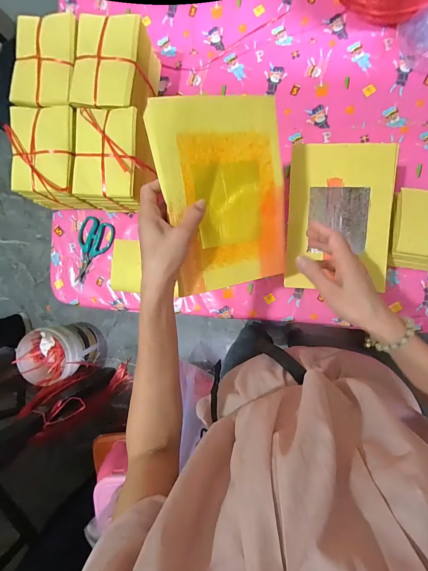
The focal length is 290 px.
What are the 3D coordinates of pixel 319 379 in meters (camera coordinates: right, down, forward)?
(0.116, 0.104, 0.316)

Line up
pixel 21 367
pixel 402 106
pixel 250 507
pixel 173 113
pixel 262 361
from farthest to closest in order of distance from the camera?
pixel 21 367 > pixel 402 106 > pixel 262 361 > pixel 173 113 > pixel 250 507

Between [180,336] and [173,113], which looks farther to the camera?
[180,336]

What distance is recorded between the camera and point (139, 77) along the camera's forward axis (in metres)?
0.536

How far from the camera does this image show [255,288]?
0.620 m

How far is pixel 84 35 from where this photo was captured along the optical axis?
0.515m

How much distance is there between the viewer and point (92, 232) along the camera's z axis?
656 mm

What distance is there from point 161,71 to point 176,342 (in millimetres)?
606

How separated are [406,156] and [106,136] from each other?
22.52 inches

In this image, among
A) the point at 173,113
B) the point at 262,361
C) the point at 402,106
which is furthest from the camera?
the point at 402,106

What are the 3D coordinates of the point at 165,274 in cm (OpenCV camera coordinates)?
(-5.4, -1.2, 31.7)

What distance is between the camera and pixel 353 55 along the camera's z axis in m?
0.572

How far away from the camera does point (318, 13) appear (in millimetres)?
579

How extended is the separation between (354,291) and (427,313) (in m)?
0.353

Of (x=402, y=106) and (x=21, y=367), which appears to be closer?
(x=402, y=106)

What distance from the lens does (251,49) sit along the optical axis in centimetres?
60.1

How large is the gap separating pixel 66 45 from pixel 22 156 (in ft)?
0.747

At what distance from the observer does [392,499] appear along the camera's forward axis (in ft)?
0.627

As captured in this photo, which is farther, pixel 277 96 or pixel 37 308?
pixel 37 308

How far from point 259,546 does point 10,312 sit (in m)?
1.724

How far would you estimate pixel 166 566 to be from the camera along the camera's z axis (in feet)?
0.631

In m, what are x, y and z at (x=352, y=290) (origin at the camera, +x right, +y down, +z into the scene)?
(0.160, 0.006, 0.333)

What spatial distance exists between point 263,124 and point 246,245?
0.152 m
